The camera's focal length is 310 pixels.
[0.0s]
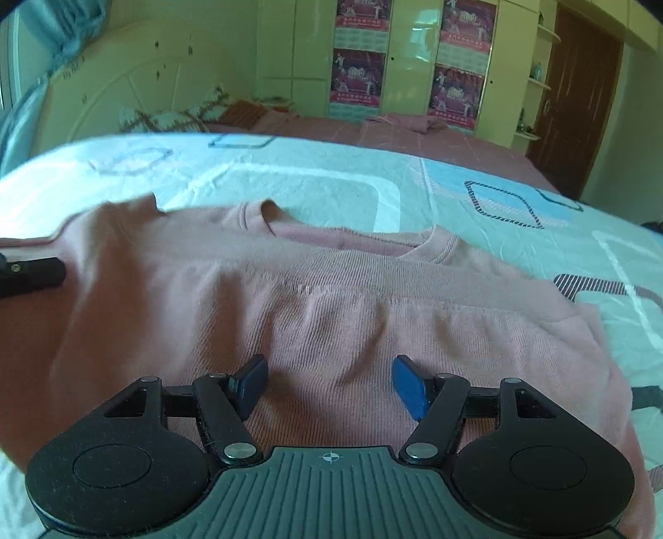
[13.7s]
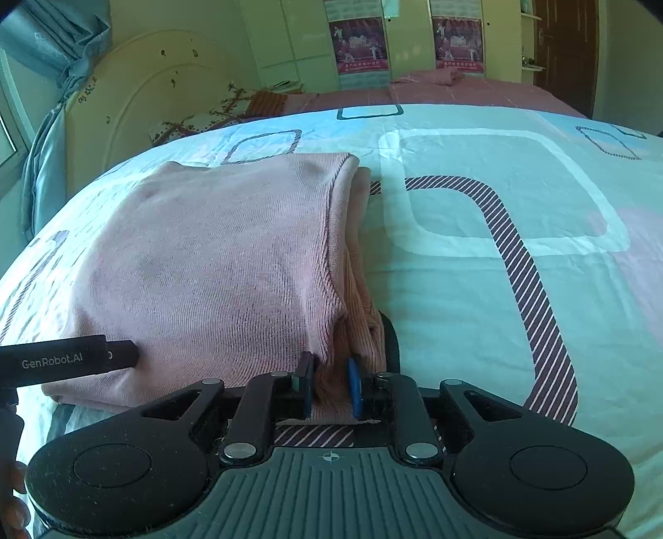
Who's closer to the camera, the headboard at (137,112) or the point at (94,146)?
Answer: the point at (94,146)
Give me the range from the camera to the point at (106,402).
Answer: 14.9 cm
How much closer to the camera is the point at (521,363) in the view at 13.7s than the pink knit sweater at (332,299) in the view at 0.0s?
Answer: 4.2 cm
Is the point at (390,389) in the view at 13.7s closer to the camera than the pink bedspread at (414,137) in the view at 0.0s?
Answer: yep
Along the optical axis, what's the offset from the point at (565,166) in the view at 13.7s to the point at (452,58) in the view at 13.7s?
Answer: 144.4 cm
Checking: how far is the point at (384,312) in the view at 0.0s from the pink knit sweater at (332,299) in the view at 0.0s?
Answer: 3.4 cm
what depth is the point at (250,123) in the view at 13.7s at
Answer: 49.9 cm
